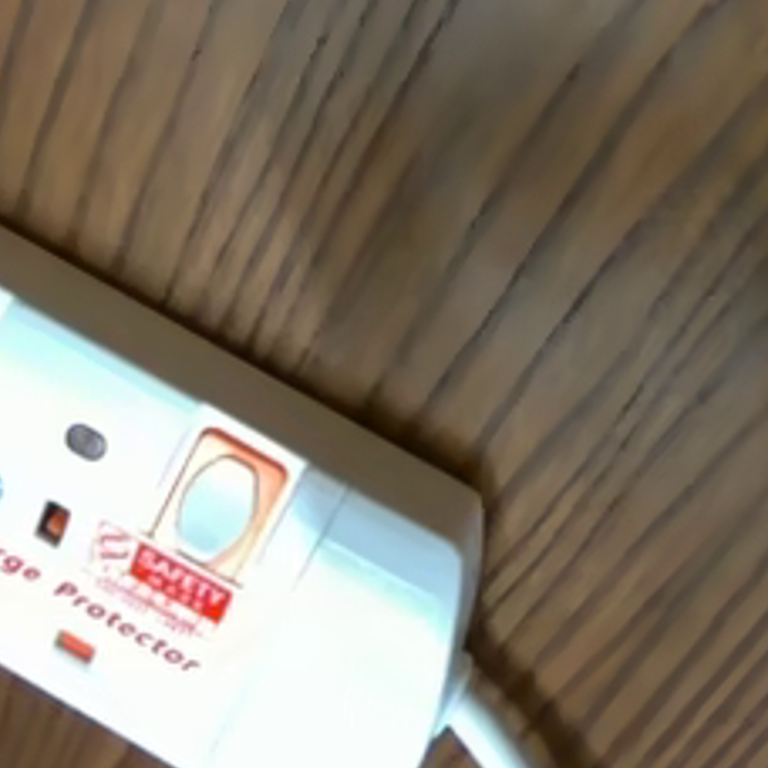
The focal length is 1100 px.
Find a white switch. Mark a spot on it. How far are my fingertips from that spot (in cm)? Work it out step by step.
Where the fingertips would meet: pixel (415, 649), depth ≈ 9.5 cm
White switch: pixel (213, 517), depth ≈ 17.4 cm
Ahead = object depth - fingertip depth = 17.4 - 9.5 = 7.9 cm
Right of the fingertips ≈ -3.2 cm
Down from the fingertips ≈ 0.8 cm
Distance = sqrt(ahead^2 + right^2 + down^2) = sqrt(7.9^2 + (-3.2)^2 + 0.8^2) = 8.6 cm
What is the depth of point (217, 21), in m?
0.17
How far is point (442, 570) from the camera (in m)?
0.17
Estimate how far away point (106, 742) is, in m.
0.23
